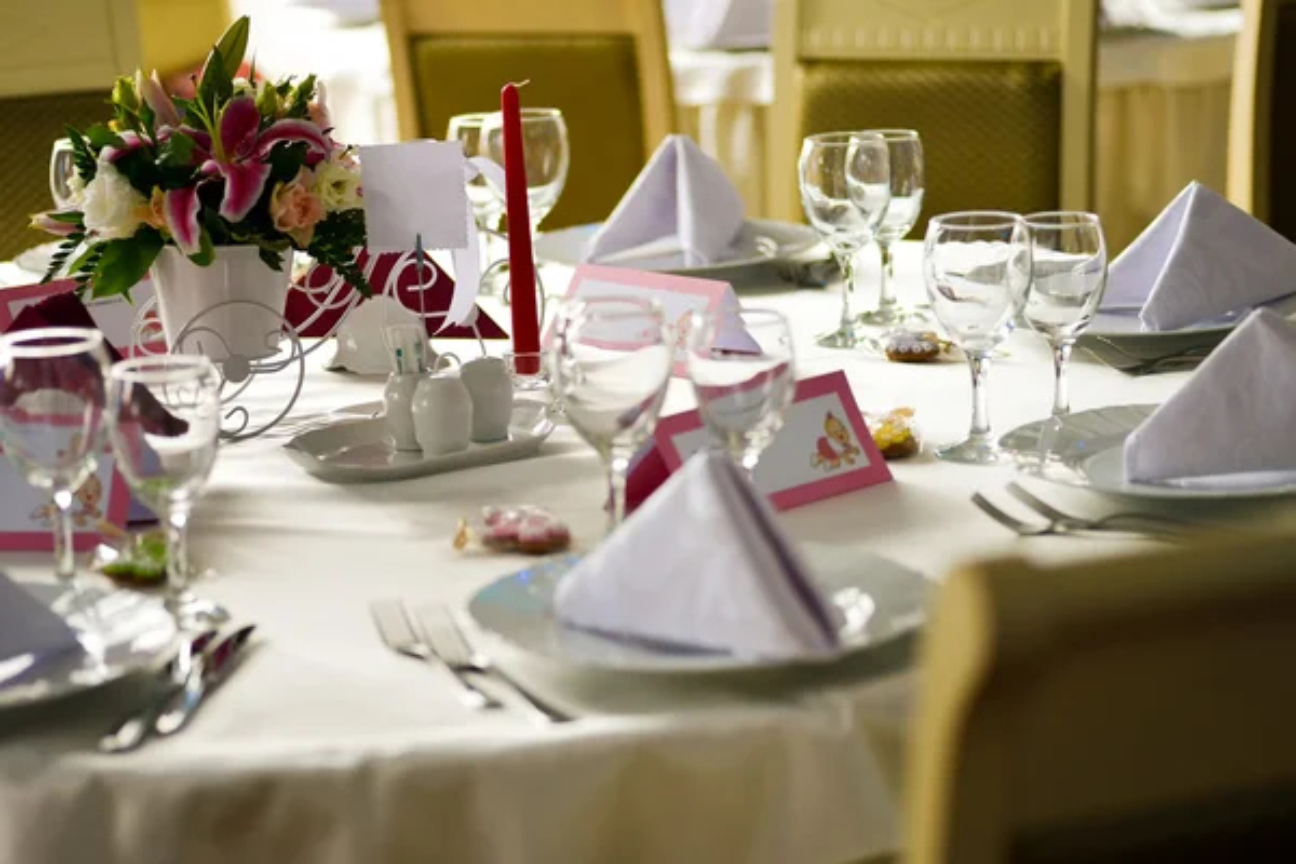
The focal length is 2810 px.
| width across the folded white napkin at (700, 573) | 0.5 feet. |
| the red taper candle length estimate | 0.8 feet. |
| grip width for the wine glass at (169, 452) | 0.2 feet. |
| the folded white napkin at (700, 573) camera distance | 5.2 feet. |
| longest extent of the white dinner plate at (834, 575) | 0.9 feet. |
